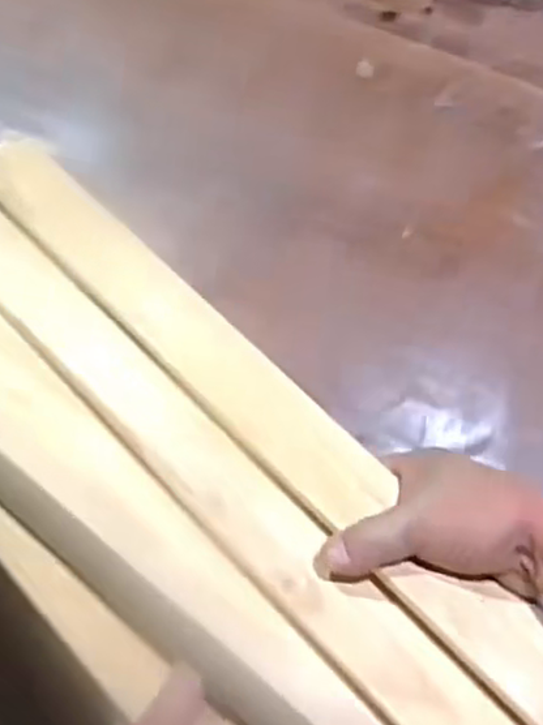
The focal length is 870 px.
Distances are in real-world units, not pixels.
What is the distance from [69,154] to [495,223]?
0.34 metres

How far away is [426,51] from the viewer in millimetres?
704

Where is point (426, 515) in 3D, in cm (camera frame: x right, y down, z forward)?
(8.5, 8.3, 47.6)

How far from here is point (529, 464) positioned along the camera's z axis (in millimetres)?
599

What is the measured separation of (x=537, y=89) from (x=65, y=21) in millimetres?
395

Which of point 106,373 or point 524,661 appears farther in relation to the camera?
point 106,373

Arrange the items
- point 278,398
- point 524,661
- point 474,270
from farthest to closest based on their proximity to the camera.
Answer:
point 474,270 → point 278,398 → point 524,661

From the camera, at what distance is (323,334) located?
0.63m

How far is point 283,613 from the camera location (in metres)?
0.49

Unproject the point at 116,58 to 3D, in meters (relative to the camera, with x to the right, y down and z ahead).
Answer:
(-0.128, -0.255, 0.722)

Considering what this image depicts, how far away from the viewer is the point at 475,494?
47.6 cm

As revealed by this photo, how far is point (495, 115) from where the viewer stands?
0.68 m

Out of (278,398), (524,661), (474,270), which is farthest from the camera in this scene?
(474,270)

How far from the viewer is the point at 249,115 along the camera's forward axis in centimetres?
69.7

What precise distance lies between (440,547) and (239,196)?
0.33 m

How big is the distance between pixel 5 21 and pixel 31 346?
1.037ft

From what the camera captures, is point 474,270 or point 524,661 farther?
point 474,270

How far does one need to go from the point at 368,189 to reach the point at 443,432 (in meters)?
0.20

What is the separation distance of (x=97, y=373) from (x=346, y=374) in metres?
0.17

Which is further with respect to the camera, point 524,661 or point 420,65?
point 420,65

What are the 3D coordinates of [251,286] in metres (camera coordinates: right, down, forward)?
(-0.015, -0.058, 0.650)

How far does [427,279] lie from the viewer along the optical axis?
0.64m

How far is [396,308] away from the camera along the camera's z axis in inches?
24.95
